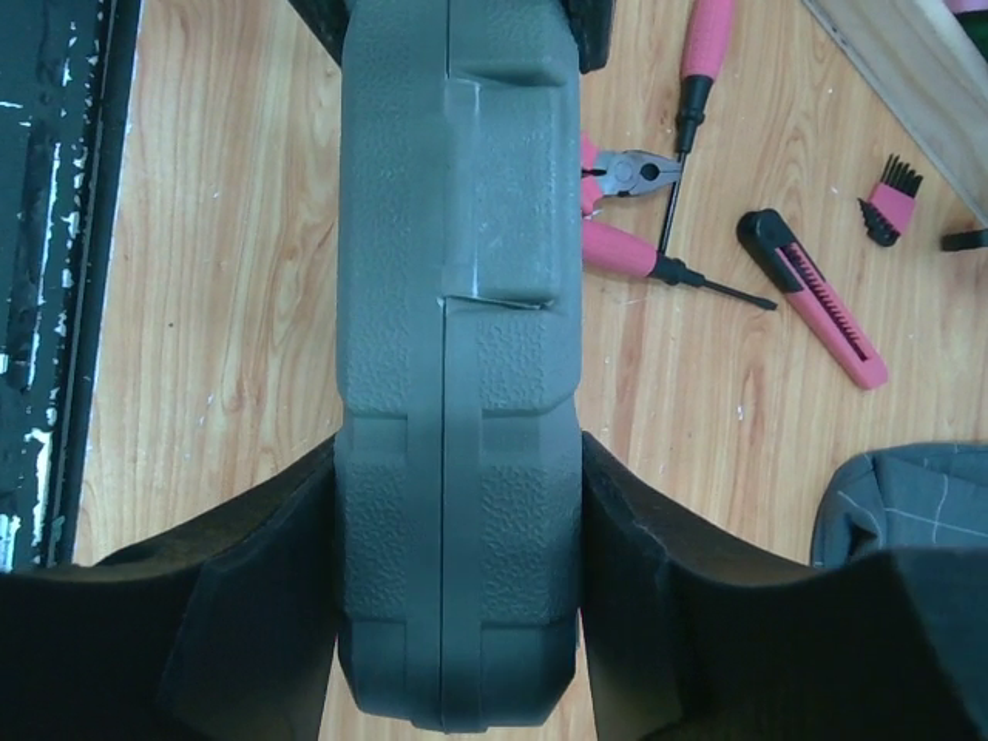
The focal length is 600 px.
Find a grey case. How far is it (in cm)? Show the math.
Location: (457, 320)
Edges: (339, 365), (580, 366)
Size in pixels = sqrt((580 - 339)**2 + (366 - 365)**2) = 241 px
Actual size ~ 4.3 cm
Distance from the camera = focal length * actual size / size in pixels = 600 * 4.3 / 241 = 10.7 cm
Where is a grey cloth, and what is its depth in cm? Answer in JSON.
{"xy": [911, 494], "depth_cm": 40.9}
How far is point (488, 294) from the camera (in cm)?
10.5
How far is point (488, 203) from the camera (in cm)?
10.6
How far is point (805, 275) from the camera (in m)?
0.373
